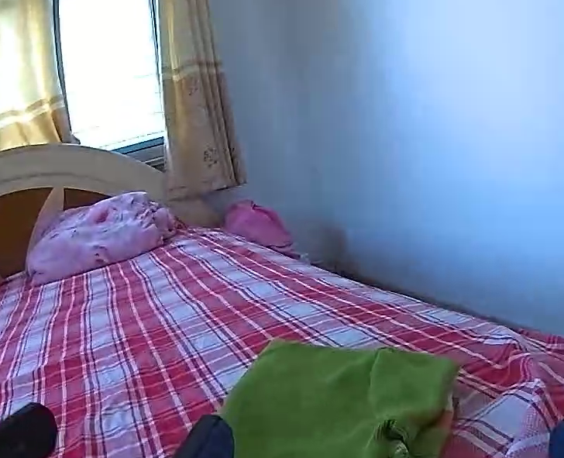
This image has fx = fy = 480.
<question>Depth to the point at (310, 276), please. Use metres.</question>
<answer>Close to 1.054 metres.</answer>
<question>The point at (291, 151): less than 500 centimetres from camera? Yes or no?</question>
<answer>yes</answer>
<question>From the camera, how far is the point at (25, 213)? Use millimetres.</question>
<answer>Roughly 1933 millimetres.</answer>
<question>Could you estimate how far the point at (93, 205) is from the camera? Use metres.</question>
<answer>Depth: 1.875 metres.</answer>
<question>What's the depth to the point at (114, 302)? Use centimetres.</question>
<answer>Approximately 113.6 centimetres.</answer>
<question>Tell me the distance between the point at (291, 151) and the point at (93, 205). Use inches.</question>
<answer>approx 44.1 inches</answer>
